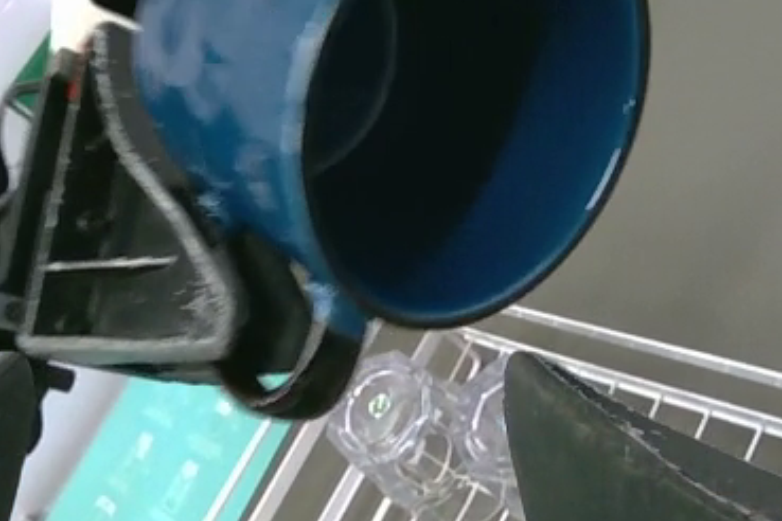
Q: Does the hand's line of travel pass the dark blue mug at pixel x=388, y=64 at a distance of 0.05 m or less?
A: yes
